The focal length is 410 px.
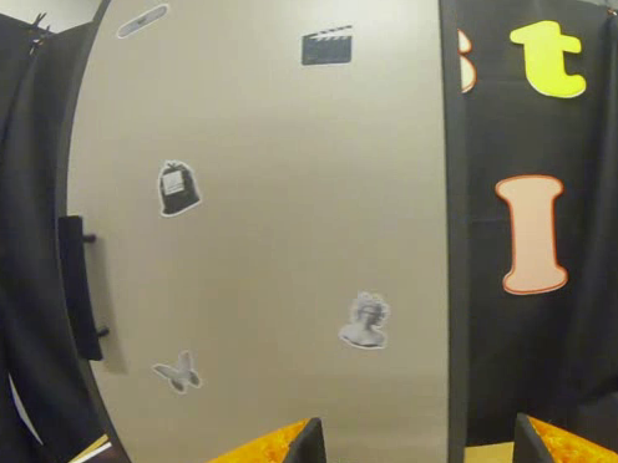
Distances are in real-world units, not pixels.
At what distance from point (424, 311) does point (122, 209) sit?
297 mm

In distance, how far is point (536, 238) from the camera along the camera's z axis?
0.87 m

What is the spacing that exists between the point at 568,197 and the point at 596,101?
336 mm

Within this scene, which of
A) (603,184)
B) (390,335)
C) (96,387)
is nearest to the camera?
(390,335)

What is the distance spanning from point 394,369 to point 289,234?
0.506 ft

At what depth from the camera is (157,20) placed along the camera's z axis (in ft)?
1.14

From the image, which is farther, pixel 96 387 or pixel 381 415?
pixel 96 387

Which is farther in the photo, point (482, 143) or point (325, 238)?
point (482, 143)

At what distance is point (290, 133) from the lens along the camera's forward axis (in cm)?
32.1

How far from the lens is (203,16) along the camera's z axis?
1.108ft

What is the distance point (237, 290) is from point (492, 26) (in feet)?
3.55

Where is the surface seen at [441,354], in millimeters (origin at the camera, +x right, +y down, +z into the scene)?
(107, 117, 305)

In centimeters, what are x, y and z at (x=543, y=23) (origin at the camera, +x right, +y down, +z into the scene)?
(60.9, -70.8, 85.2)

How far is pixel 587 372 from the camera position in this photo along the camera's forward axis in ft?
2.54

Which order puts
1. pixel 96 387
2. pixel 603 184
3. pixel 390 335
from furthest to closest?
pixel 603 184 → pixel 96 387 → pixel 390 335

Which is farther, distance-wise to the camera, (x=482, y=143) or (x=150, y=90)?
(x=482, y=143)

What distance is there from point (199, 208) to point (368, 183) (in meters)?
0.15

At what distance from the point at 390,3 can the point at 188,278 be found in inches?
13.05

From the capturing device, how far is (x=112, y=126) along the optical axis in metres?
0.36

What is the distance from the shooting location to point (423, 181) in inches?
11.96

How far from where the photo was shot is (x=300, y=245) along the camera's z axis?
32.2cm

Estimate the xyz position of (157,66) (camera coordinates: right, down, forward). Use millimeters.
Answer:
(-161, -182, 347)

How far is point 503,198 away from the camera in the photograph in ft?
3.01
